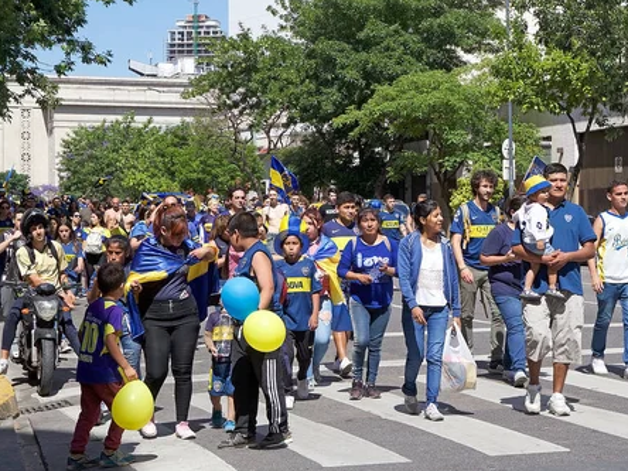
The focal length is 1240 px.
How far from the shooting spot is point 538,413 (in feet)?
32.0

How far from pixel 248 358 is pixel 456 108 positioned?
103 ft

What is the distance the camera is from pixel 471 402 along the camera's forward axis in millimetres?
10533

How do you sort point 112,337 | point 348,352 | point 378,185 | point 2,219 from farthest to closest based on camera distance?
point 378,185 > point 2,219 > point 348,352 > point 112,337

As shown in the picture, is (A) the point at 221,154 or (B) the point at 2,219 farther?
(A) the point at 221,154

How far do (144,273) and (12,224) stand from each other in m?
14.0

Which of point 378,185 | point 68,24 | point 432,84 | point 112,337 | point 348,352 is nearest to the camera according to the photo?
point 112,337

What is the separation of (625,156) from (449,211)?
8127 millimetres

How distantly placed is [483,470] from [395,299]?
43.9 ft

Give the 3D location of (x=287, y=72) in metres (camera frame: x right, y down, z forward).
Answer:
(-1.03, -6.41, 48.82)

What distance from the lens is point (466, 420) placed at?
961 cm

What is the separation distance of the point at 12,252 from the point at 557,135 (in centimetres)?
3371

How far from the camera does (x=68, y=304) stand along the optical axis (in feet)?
40.8

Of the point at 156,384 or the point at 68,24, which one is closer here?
the point at 156,384

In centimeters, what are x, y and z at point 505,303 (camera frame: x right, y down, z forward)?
(173, 61, 1116)

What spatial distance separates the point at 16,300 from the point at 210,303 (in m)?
3.94

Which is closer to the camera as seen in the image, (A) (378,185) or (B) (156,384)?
(B) (156,384)

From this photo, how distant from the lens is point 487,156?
4072 cm

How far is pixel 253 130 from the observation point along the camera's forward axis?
5492 cm

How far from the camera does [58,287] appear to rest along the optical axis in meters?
12.5

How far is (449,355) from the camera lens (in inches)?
380

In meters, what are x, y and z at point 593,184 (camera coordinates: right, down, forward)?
(9.55, -1.74, 42.15)

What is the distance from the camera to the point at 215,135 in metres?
61.4
